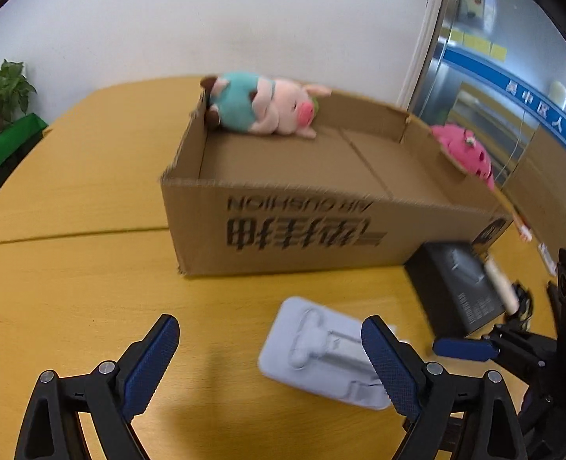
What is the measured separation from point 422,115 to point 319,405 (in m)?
1.301

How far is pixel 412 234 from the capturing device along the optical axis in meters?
0.206

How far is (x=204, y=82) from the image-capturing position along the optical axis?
28.7cm

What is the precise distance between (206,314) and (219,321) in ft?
0.041

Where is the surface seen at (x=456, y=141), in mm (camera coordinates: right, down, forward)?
(472, -250, 501)

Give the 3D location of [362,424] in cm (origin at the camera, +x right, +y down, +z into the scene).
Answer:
(6.3, 14.4, 13.0)

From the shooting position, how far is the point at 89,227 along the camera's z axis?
0.672ft

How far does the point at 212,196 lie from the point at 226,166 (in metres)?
0.174

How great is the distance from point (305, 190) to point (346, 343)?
10.8 centimetres

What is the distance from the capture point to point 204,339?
16.1 cm

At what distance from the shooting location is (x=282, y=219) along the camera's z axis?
16.6cm

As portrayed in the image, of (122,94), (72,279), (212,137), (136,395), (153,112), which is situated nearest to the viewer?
(136,395)

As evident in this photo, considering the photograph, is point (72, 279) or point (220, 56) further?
point (220, 56)

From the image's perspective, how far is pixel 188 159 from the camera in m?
0.196

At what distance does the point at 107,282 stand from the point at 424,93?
4.391 feet

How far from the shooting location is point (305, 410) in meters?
0.136

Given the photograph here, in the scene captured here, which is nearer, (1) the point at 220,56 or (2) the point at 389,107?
(2) the point at 389,107

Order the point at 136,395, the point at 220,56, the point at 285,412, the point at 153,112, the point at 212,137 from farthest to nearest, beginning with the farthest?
the point at 220,56
the point at 153,112
the point at 212,137
the point at 285,412
the point at 136,395

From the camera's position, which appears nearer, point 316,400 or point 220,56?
point 316,400

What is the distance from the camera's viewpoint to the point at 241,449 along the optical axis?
0.109 m

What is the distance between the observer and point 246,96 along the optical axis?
31.6 cm

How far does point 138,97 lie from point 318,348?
72.8cm

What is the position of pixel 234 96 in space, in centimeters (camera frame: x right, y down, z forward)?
(-6.8, -19.8, 31.2)
